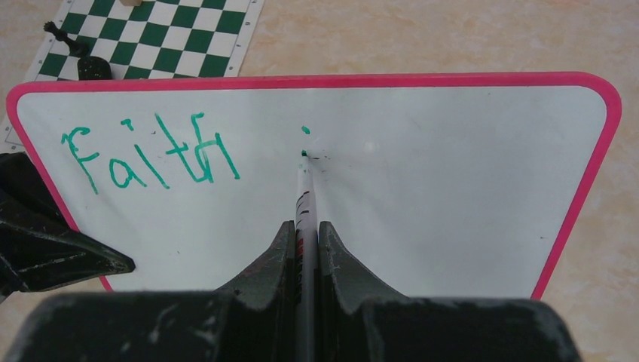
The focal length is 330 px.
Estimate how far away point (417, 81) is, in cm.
15.8
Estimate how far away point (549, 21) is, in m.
0.397
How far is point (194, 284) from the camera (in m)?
0.270
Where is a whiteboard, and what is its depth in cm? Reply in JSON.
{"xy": [458, 156], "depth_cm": 17.5}
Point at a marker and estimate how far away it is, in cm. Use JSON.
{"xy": [304, 207], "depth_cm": 15.2}
